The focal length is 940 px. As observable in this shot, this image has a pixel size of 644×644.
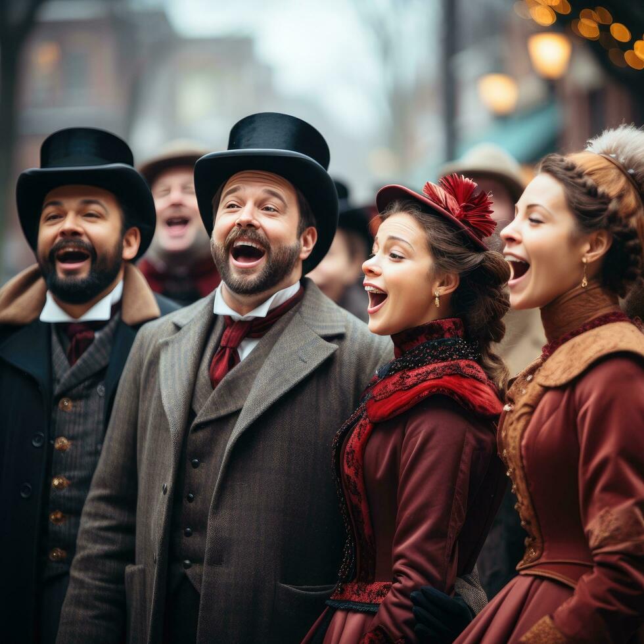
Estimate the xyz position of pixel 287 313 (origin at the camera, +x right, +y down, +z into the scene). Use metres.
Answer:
(-0.15, -0.04, 3.99)

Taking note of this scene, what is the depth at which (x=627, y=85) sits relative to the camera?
909cm

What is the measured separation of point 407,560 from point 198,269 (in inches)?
138

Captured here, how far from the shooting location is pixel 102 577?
13.0 feet

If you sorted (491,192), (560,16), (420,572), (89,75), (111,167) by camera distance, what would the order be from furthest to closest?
(89,75) → (560,16) → (111,167) → (491,192) → (420,572)

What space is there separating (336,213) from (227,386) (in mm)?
957

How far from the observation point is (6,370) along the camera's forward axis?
14.7ft

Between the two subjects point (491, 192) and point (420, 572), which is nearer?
point (420, 572)

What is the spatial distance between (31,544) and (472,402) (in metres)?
2.22

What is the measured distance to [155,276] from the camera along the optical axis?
20.8ft

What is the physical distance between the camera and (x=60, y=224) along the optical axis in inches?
180

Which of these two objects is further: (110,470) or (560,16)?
(560,16)

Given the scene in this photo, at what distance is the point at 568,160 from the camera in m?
2.92

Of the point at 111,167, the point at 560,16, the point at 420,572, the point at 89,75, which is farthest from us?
the point at 89,75

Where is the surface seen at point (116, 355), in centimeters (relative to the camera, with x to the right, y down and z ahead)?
(-98, 16, 448)

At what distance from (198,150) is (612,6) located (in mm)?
3994

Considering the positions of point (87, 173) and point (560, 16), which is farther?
point (560, 16)

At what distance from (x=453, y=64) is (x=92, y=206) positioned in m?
8.95

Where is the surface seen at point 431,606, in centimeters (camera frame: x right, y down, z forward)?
(34, 88, 293)

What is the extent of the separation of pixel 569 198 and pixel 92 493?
2.38 m

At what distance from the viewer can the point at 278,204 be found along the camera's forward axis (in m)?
3.98

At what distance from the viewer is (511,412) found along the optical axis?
294cm

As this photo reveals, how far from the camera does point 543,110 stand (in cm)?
2138
